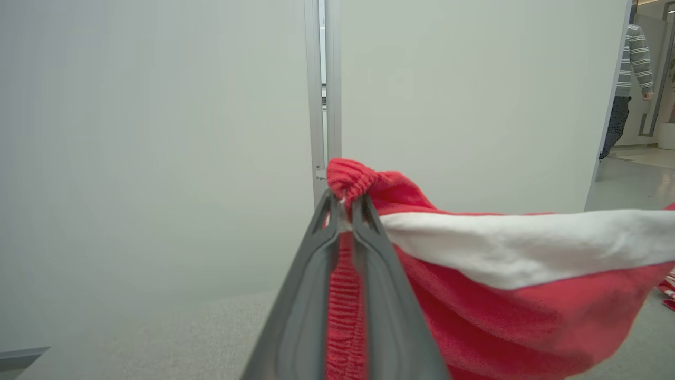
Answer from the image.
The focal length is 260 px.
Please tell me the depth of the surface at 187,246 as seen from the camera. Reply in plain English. The estimated depth of the surface at 187,246 from the camera is 25.0 in.
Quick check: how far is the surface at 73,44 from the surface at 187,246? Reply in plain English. The real-world distance between the surface at 73,44 and the surface at 187,246 is approximately 19.4 in.
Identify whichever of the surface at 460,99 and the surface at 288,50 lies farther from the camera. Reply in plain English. Between the surface at 460,99 and the surface at 288,50, the one lying at greater depth is the surface at 460,99.
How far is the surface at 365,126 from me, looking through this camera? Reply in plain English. Along the camera's viewing axis, the surface at 365,126 is 26.4 in out.
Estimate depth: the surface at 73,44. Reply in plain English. The scene depth at the surface at 73,44 is 19.3 in.
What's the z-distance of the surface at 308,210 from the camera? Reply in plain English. The surface at 308,210 is at a depth of 27.0 in.
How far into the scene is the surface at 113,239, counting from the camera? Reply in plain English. The distance between the camera and the surface at 113,239 comes out to 23.2 in.
